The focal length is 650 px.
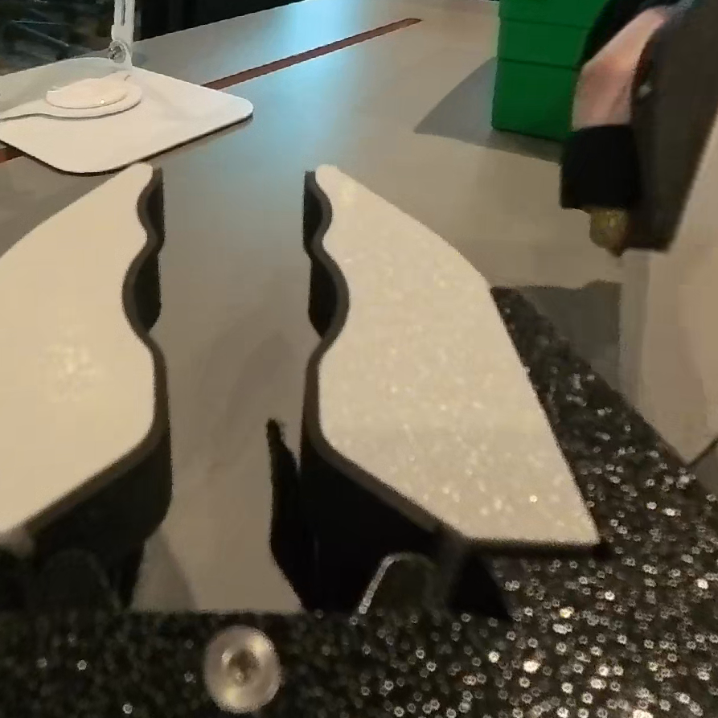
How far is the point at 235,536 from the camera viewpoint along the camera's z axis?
19.9 centimetres

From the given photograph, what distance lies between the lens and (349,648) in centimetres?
5.8

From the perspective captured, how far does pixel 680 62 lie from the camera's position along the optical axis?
0.149 metres

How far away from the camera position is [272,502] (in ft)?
0.686

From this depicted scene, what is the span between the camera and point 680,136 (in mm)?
152

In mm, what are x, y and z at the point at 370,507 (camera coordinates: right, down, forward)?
(0, 14, 75)

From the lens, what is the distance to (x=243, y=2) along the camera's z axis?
1183mm

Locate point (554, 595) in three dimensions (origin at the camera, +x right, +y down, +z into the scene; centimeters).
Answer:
(1.6, 2.0, 6.9)

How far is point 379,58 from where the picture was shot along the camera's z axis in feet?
1.897

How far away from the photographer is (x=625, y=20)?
0.657 ft

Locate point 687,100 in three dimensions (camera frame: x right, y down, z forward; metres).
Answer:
(0.071, -0.059, 0.151)

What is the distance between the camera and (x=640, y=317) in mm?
167
